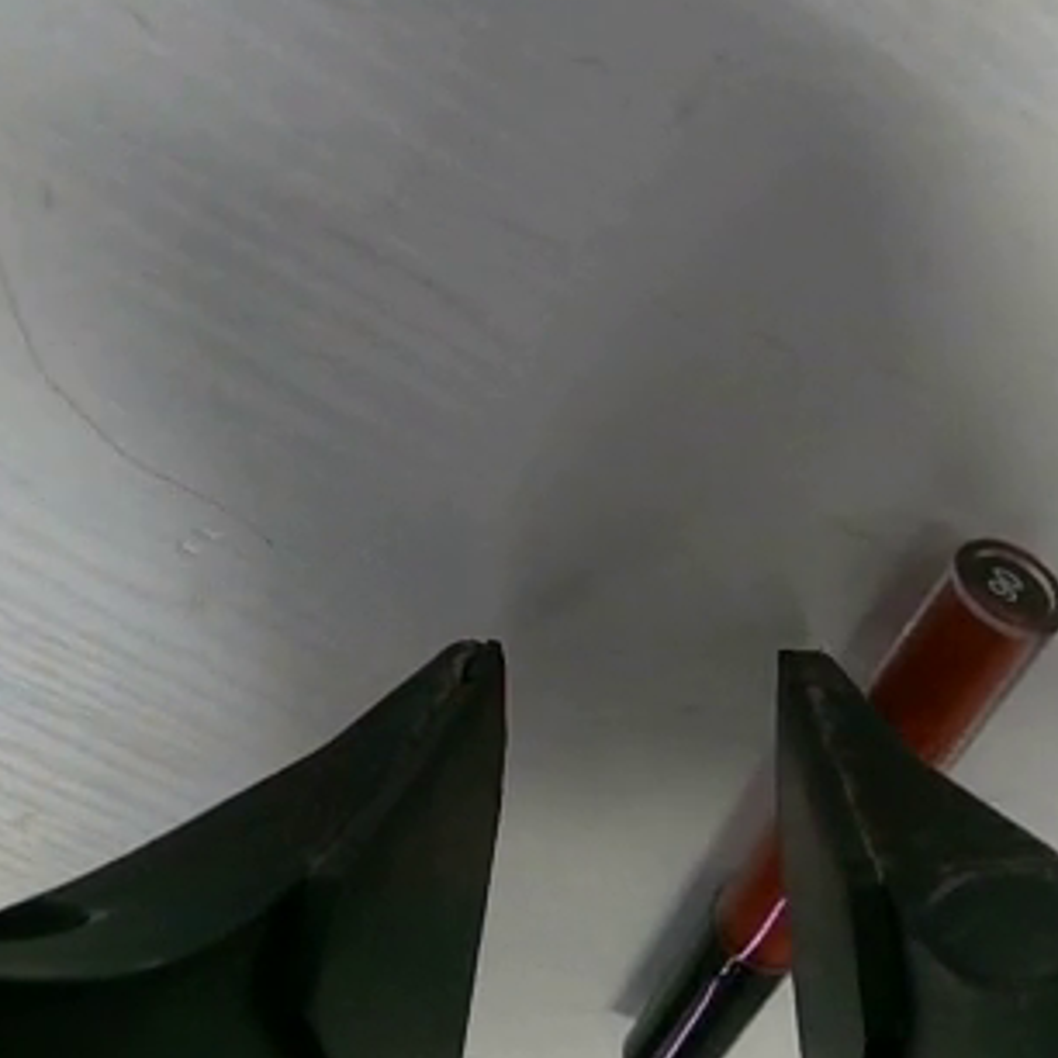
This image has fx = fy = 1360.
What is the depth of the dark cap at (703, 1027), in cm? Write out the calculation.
Actual span ≈ 1.2 cm
Opposite edges: (658, 993), (730, 1047)
Span in pixels = √((730 - 658)² + (1047 - 993)²) = 90 px
Distance from the camera = focal length · actual span / span in pixels = 1360 · 1.2 / 90 = 18.1 cm
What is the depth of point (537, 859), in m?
0.179
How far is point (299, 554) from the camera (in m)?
0.146
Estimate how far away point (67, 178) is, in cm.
11.9
